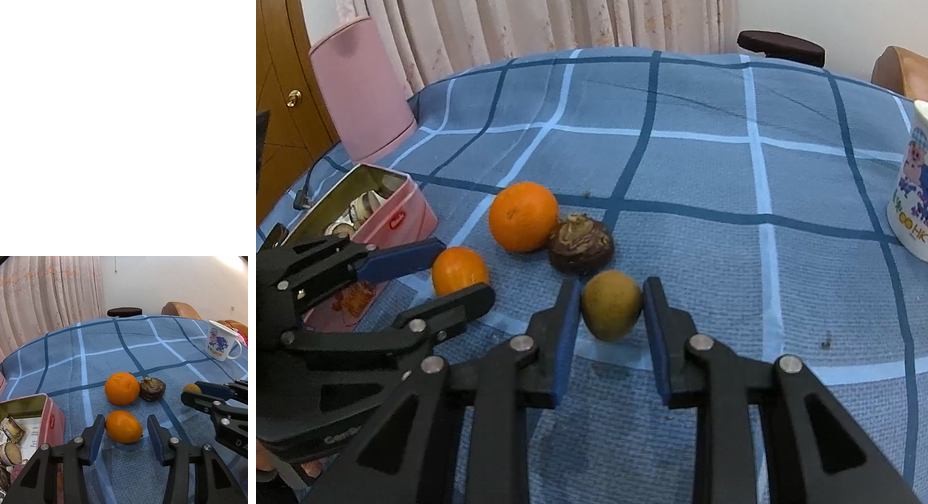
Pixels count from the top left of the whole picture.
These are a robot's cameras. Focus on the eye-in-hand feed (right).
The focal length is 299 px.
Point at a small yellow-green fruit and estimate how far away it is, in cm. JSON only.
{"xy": [610, 304], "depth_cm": 10.9}
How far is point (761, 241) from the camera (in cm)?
16.6
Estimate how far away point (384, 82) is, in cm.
32.7
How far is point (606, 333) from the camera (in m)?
0.112
